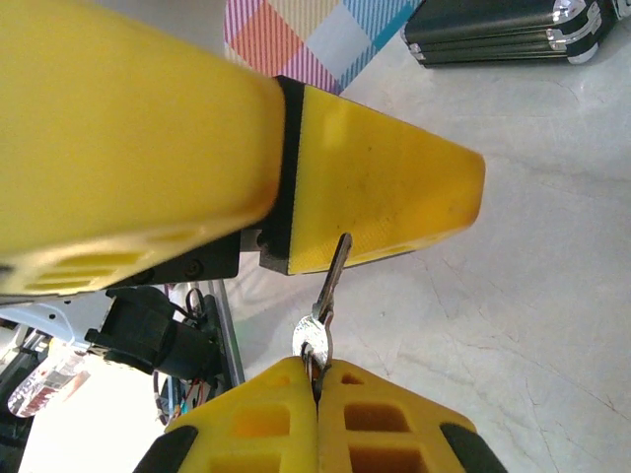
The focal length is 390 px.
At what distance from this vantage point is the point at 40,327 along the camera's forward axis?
371mm

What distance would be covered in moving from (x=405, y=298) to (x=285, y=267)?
244 millimetres

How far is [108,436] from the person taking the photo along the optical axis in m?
0.591

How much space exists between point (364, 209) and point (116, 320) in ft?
1.266

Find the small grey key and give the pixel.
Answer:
(333, 276)

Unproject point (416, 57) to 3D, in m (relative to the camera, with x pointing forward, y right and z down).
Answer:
(0.466, 0.128, -0.218)

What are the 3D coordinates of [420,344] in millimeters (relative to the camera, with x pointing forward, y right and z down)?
(311, 88, 86)

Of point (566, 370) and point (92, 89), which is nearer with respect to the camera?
point (92, 89)

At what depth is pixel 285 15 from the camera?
609mm

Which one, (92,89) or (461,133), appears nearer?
(92,89)

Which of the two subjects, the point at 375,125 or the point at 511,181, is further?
the point at 511,181

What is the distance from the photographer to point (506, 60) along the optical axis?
37.7 cm

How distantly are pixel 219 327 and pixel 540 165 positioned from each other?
16.15 inches

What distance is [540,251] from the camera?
0.282 meters

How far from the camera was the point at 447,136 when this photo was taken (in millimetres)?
408

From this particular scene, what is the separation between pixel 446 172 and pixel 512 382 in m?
0.222

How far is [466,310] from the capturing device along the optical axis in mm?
298

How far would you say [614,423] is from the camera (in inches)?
8.24
